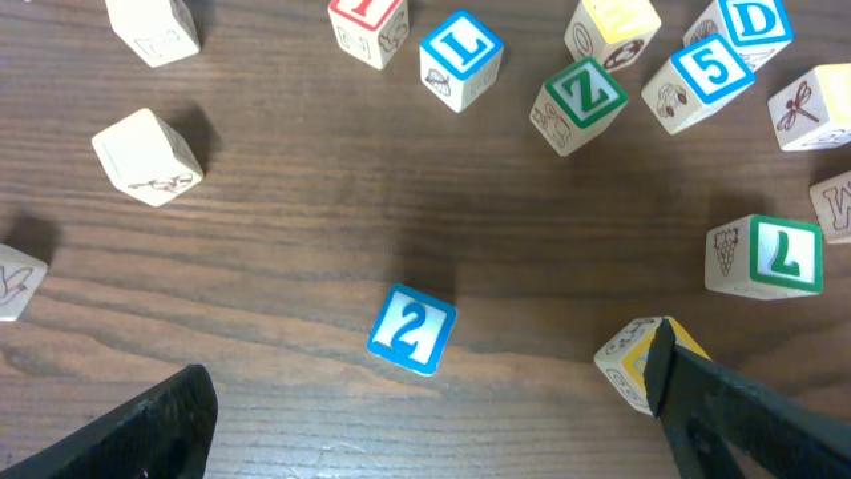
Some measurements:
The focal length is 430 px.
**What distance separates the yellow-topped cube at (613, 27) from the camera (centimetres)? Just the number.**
21.0

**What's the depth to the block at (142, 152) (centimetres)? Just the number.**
19.5

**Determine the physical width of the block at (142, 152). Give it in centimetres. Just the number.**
3.8

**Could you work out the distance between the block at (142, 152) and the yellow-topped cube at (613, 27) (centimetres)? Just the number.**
23.1

